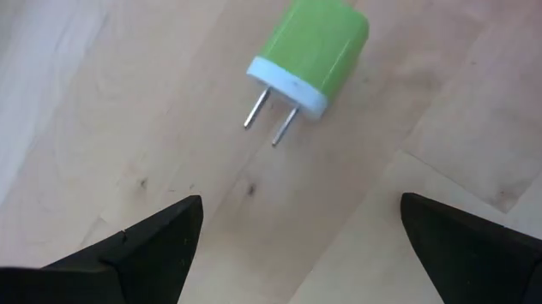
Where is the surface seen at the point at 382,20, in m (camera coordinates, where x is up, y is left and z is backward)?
(0.055, -0.047, -0.117)

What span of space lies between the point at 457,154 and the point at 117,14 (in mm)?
172

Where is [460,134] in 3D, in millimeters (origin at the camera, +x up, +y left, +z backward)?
(7, -78, -113)

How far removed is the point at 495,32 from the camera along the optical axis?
108 mm

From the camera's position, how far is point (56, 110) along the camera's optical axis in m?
0.149

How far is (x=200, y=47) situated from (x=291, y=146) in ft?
0.209

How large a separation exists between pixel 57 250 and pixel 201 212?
0.106 m

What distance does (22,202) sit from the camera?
156 mm

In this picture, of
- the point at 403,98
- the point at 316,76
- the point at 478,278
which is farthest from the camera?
the point at 403,98

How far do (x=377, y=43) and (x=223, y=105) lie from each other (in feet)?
0.241

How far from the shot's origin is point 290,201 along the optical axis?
12.8cm

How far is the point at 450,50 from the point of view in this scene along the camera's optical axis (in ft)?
0.368

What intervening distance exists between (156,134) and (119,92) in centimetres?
2.9

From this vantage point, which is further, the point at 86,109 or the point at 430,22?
the point at 86,109

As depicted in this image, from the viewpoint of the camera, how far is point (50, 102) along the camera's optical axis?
0.490 feet

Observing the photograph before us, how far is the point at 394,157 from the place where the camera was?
0.119 meters

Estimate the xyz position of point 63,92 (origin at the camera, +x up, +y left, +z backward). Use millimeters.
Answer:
(31, 110, -147)

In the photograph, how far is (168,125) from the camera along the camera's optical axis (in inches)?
5.40

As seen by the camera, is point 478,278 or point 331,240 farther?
point 331,240

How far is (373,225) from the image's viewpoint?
0.122 meters

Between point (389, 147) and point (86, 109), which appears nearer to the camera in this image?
point (389, 147)

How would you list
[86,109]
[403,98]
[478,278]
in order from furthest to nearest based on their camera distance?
[86,109] > [403,98] > [478,278]
